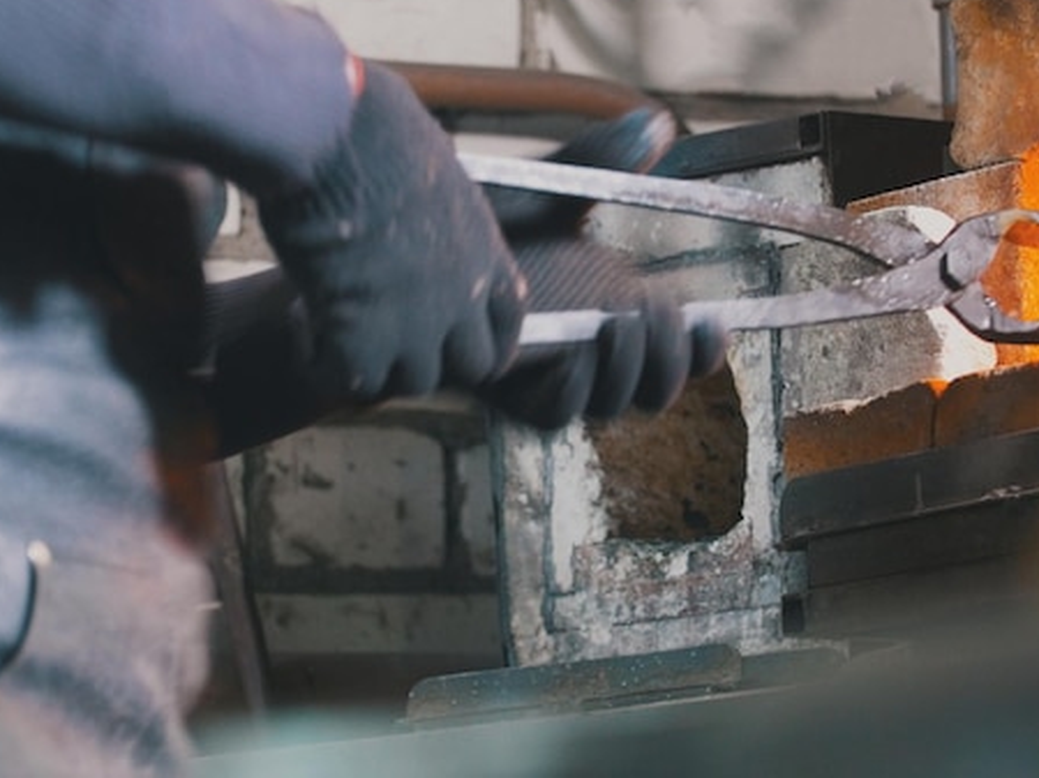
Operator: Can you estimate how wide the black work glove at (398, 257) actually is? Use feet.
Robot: 0.3 feet
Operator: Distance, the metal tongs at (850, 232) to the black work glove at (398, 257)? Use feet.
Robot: 1.9 feet
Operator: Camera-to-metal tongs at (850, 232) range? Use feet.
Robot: 7.1 feet
